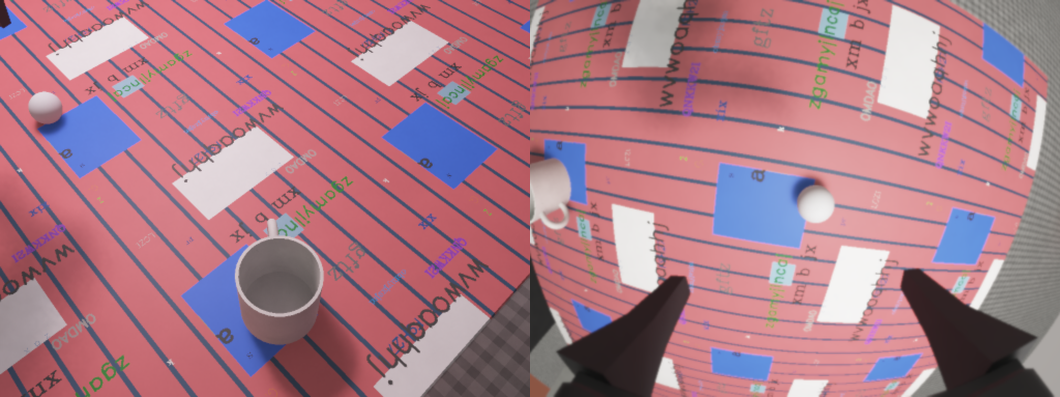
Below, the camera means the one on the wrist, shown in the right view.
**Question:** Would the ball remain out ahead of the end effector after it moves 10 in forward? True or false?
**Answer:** false

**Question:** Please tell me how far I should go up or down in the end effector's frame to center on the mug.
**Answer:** up by 0.3 in

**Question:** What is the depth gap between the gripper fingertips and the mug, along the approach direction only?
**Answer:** 5.3 in

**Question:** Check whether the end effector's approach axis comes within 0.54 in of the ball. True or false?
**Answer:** false

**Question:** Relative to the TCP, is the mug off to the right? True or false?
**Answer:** false

